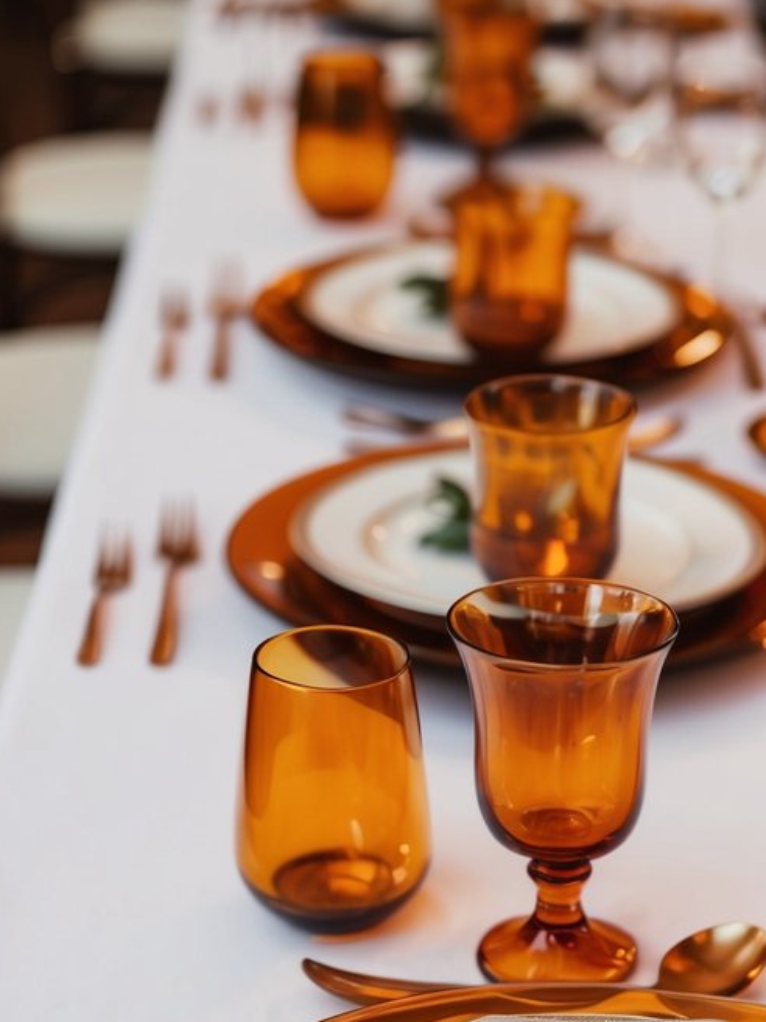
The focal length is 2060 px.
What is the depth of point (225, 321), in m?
1.75
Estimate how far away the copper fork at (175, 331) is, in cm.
173.0
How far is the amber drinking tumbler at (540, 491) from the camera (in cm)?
116.5
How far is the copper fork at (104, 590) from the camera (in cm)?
129.9
